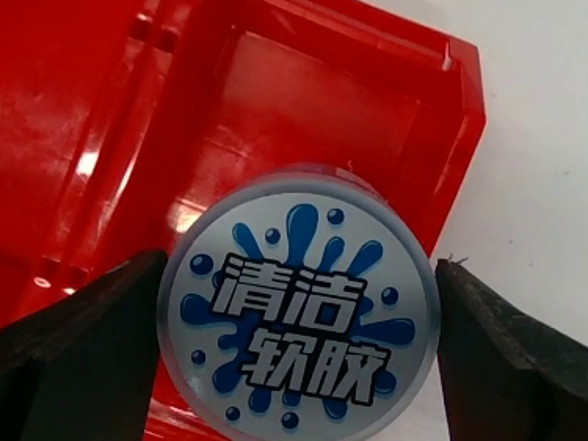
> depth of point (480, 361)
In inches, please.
Roughly 4.0 inches from the viewpoint.
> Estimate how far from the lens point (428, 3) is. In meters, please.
About 0.294 meters from the camera.
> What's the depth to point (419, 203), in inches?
About 9.3 inches from the camera.
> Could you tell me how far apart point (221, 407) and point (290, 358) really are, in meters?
It comes to 0.019 meters.
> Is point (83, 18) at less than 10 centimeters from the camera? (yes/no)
No
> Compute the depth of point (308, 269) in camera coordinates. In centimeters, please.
Maybe 13.5 centimeters.
